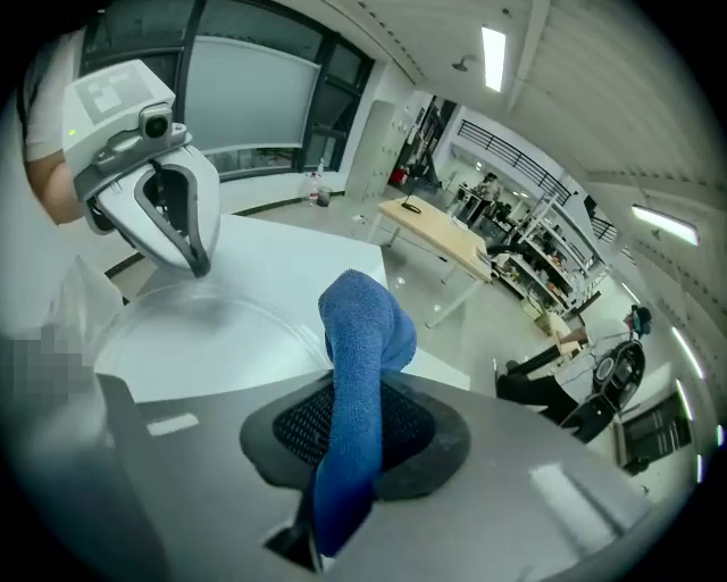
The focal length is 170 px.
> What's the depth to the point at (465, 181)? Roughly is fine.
It's about 189 inches away.
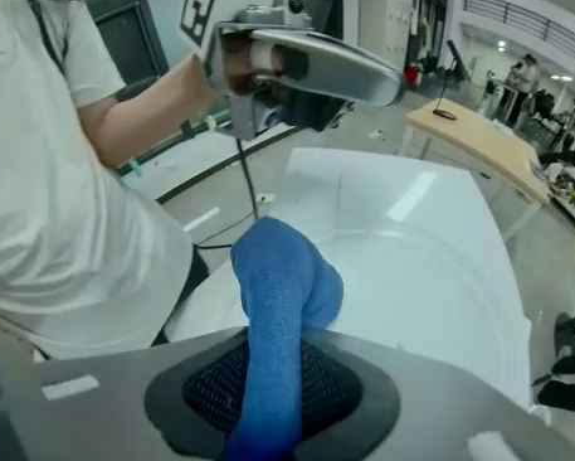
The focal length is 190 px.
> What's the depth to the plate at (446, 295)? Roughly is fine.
It's about 5 inches away.
